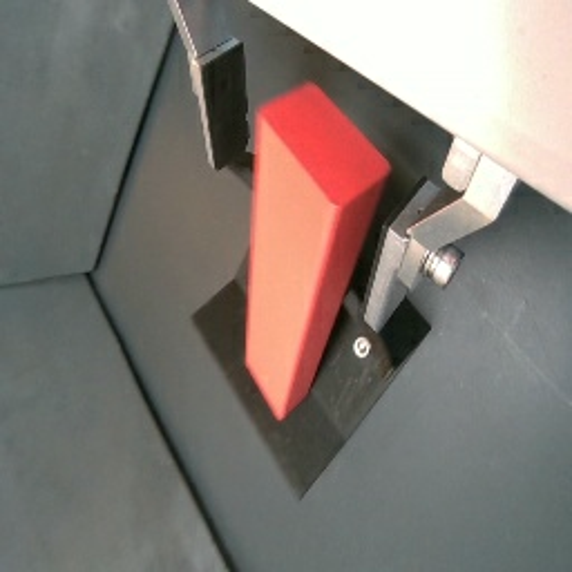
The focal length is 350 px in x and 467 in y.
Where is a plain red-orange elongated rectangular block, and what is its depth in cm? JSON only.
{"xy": [318, 182], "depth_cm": 10.5}
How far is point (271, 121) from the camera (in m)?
0.115
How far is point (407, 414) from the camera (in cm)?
20.9
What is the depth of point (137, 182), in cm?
33.7
